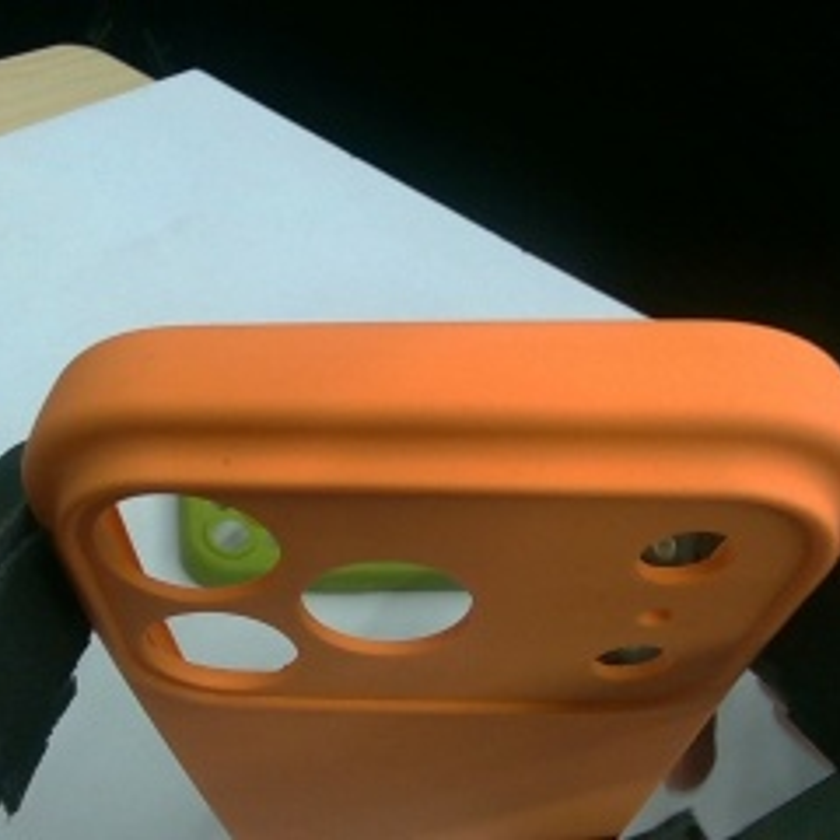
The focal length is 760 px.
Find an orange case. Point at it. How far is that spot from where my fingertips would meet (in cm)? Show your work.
Where the fingertips would meet: pixel (400, 470), depth ≈ 11.4 cm
Orange case: pixel (488, 449), depth ≈ 5.8 cm
Forward = object depth - fingertip depth = 5.8 - 11.4 = -5.6 cm
Right of the fingertips ≈ 0.2 cm
Down from the fingertips ≈ -0.5 cm
Total distance = √(forward² + right² + down²) = √((-5.6)² + 0.2² + (-0.5)²) = 5.6 cm
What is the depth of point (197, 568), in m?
0.246
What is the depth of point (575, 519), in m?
0.060
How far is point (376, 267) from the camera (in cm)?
40.1
